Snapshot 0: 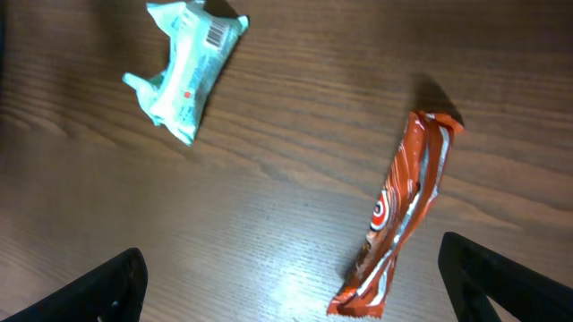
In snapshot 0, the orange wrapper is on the right.
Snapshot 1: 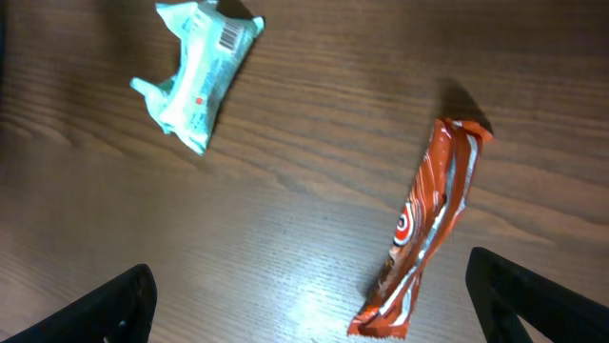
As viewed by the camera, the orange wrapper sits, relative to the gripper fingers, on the right.
